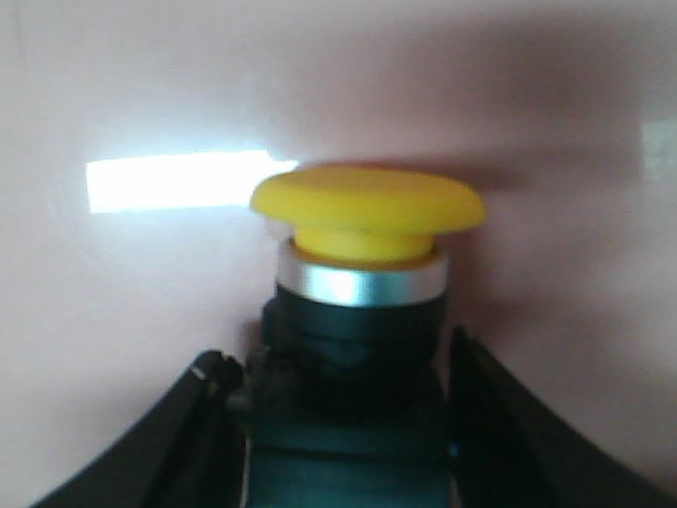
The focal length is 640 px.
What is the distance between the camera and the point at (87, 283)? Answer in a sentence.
The camera is 13.5 cm from the point at (87, 283).
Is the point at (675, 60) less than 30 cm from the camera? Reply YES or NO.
YES.
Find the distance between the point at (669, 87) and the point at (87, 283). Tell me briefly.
Roughly 12.2 cm in a straight line.
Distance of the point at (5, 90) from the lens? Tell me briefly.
Estimated at 12.9 cm.
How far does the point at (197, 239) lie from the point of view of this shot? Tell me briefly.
Estimated at 13.2 cm.
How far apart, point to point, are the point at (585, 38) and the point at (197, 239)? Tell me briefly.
Roughly 8.6 cm.
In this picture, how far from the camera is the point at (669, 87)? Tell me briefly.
Roughly 12.2 cm from the viewpoint.
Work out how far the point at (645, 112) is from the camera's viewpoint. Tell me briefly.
Close to 12.4 cm.
